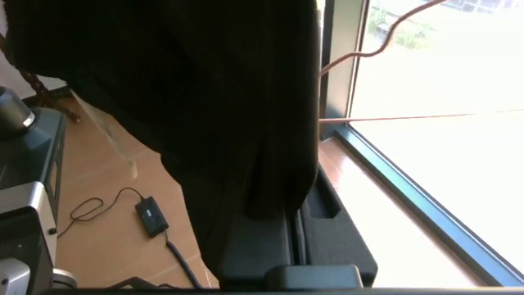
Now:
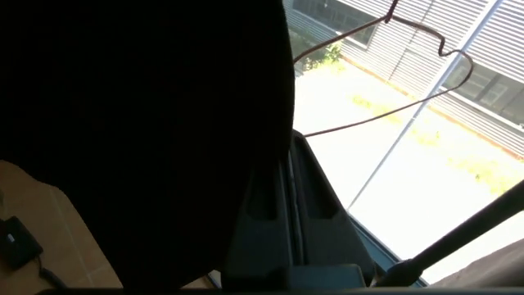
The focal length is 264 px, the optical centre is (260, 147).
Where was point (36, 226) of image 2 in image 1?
[164, 206]
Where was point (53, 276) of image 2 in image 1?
[175, 249]
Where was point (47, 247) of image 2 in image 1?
[171, 224]
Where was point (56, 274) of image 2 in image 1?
[176, 248]
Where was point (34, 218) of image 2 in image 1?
[163, 199]
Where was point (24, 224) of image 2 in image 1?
[157, 203]
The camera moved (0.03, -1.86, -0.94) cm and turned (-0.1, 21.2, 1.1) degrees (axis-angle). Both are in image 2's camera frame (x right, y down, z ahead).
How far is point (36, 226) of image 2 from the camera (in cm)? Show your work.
Match in image 1: (164, 206)
Lens distortion: small
Corrected for the turn = (164, 206) rotated by (0.1, -21.2, -1.1) degrees = (31, 223)
Parallax in x = 31 - 36 = -5 px, too small to triangulate
Estimated depth ≈ 112.8 cm
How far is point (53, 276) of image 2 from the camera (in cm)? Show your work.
Match in image 1: (175, 249)
Lens distortion: small
Corrected for the turn = (175, 249) rotated by (0.1, -21.2, -1.1) degrees = (49, 274)
Parallax in x = 49 - 53 = -4 px, too small to triangulate
Estimated depth ≈ 100.6 cm
